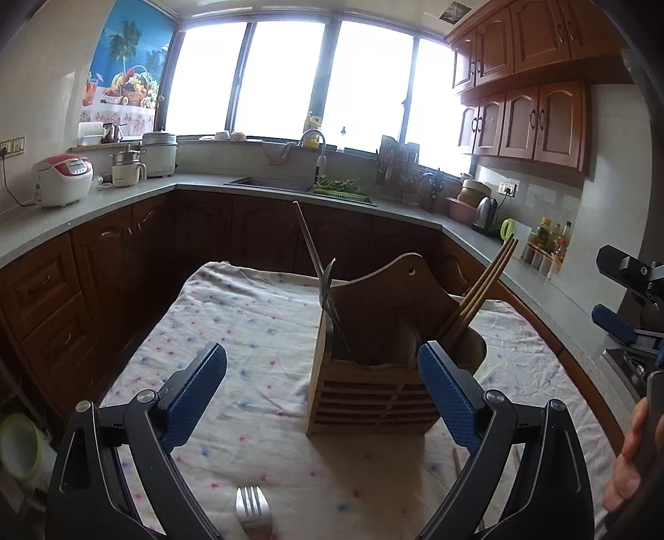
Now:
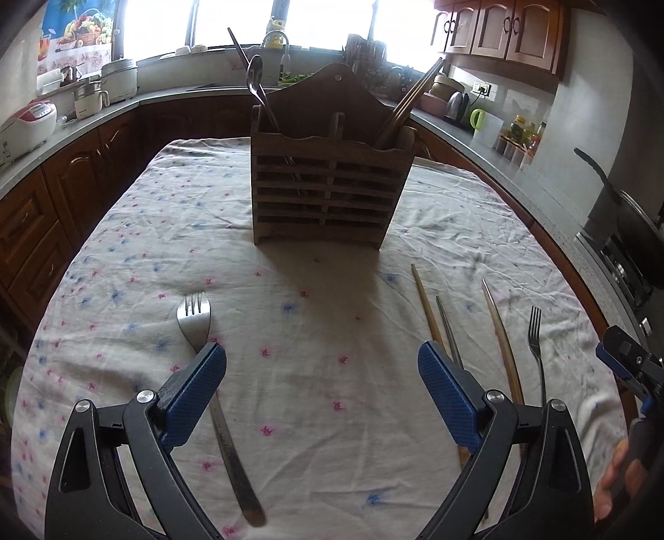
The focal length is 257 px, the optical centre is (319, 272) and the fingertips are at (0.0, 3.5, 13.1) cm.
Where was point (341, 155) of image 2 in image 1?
[411, 379]
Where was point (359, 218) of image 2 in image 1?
[414, 418]
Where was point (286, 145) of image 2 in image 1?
[356, 373]
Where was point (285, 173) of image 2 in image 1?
[349, 394]
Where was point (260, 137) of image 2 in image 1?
[330, 366]
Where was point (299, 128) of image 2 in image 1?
[363, 331]
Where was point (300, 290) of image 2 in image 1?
[353, 490]
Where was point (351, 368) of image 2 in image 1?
out of view
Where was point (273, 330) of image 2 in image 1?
[328, 527]
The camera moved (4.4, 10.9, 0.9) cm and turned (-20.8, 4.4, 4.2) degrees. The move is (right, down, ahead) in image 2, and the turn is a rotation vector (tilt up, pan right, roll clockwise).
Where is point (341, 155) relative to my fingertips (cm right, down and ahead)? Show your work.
Same point in image 1: (411, 379)
Lens distortion: too large to triangulate
Estimated depth ~ 20.2 cm
Right of the camera ~ 1.9 cm
Down from the camera ~ -9.9 cm
Offset = (right, down, depth) - fingertips = (1.9, -9.9, 20.2) - (0.0, 3.5, 13.1) = (1.9, -13.4, 7.1) cm
Between the fingers? no
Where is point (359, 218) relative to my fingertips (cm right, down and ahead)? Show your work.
Same point in image 1: (414, 418)
Lens distortion: too large to triangulate
Estimated depth ~ 25.2 cm
Right of the camera ~ 4.0 cm
Down from the camera ~ -5.5 cm
Offset = (right, down, depth) - fingertips = (4.0, -5.5, 25.2) - (0.0, 3.5, 13.1) = (4.0, -9.0, 12.1) cm
Between the fingers? no
